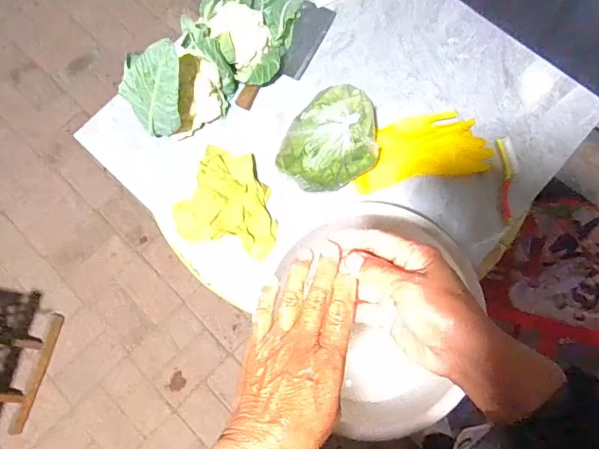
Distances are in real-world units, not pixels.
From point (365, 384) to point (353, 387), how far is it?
2.2 cm

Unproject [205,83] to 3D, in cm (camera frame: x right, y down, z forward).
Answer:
(-17.6, -26.4, 81.4)

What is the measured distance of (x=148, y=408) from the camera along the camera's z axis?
1121 mm

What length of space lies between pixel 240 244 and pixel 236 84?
327 mm

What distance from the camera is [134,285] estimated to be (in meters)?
1.197

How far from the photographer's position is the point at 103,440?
1.104m

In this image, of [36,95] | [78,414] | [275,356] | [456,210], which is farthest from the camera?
[36,95]

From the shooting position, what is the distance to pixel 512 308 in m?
0.958

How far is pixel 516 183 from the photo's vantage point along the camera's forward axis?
81.9cm

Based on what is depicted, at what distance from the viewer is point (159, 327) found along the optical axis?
1.168 metres

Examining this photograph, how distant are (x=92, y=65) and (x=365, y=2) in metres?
0.890

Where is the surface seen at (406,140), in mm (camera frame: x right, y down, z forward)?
(208, -164, 849)

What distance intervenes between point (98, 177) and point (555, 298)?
1199 mm

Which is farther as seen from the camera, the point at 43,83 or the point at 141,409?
the point at 43,83

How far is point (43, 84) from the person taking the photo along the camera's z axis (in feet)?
4.346

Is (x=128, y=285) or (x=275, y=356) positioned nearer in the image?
(x=275, y=356)

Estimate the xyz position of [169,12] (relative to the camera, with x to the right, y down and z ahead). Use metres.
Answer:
(-0.410, -0.668, 1.371)

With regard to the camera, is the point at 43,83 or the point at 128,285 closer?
the point at 128,285

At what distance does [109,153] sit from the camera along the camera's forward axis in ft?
2.843

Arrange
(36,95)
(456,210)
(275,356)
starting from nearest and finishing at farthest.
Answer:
(275,356), (456,210), (36,95)

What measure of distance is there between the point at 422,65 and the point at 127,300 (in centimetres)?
94.6

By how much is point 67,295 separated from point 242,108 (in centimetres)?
73.4

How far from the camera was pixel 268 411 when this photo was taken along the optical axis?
0.306m
